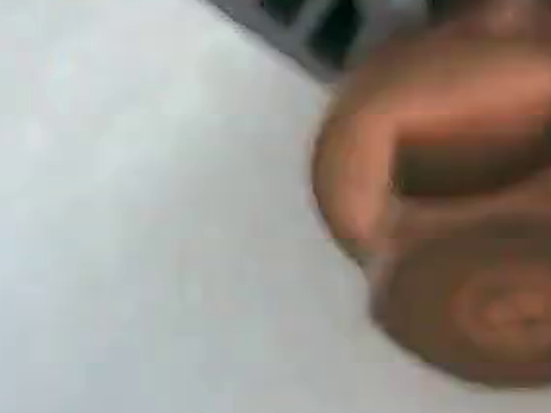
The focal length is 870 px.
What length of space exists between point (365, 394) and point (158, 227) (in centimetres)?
4.1

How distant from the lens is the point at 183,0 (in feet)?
0.368

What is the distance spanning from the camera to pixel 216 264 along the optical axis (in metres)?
0.127

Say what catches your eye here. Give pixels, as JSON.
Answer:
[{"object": "copper bolt", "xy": [517, 216]}]

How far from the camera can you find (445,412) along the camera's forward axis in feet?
0.441

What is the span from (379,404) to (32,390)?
5.6 cm

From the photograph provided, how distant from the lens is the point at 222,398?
13.7 cm

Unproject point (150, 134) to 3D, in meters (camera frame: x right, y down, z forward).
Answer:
(-0.017, -0.010, 0.120)

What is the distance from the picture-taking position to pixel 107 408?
0.140 m

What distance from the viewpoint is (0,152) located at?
12.3 cm

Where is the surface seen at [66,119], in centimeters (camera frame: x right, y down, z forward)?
(-2.8, -1.2, 12.0)

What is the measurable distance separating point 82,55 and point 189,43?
0.014m

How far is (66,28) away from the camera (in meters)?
0.116

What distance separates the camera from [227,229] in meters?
0.125
